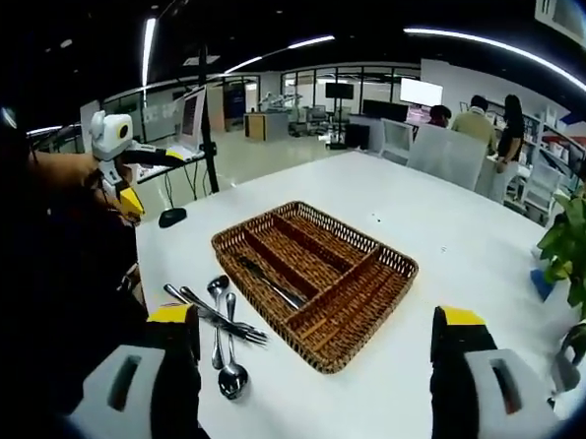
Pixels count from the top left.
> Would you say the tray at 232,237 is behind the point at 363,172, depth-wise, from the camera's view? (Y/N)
N.
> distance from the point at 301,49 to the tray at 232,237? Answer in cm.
approx 676.0 centimeters
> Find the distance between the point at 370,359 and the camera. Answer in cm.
Around 23.4 centimeters.
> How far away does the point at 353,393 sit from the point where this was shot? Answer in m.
About 0.193 meters from the camera.
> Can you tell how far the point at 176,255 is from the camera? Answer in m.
0.448 meters from the camera.
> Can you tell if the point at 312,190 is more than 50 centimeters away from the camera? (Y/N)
Y.
